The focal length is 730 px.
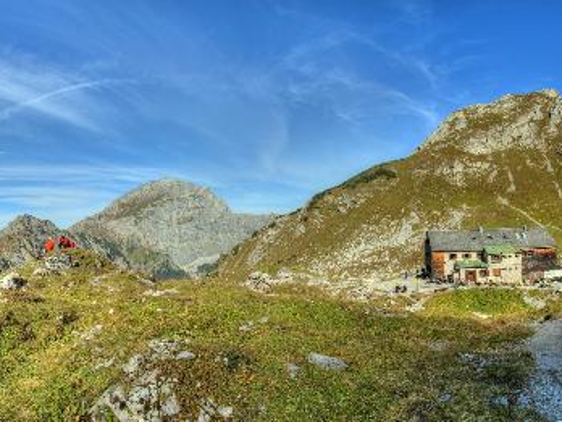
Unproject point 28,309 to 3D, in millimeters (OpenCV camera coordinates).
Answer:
(-9023, 3594, 24896)

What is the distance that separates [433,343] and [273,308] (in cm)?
576

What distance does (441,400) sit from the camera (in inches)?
750

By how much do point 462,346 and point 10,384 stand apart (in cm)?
1423

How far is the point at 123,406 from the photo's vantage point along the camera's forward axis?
56.8 feet

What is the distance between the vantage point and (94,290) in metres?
31.1

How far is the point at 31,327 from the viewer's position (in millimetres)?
23215

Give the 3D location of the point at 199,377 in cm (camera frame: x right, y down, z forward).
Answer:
(-208, 419, 1833)

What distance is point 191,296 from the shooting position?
30659 millimetres

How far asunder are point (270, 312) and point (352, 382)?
7.80 meters

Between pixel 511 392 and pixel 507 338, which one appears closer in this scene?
pixel 511 392

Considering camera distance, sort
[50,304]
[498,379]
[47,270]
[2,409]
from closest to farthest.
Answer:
1. [2,409]
2. [498,379]
3. [50,304]
4. [47,270]

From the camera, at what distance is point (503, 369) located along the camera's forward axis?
2175 centimetres

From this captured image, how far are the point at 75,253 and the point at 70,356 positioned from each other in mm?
20618

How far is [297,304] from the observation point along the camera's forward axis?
29.6 m

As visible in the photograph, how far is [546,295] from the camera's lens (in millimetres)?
68266

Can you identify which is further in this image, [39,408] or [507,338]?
[507,338]

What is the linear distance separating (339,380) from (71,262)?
2320 cm

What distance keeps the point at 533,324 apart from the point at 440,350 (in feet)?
31.0

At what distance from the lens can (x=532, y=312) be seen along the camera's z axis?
3895 centimetres

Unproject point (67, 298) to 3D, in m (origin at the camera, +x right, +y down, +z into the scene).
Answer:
(-8.64, 3.59, 28.48)

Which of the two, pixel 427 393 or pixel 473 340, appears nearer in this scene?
pixel 427 393

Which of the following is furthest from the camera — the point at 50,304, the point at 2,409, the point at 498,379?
the point at 50,304
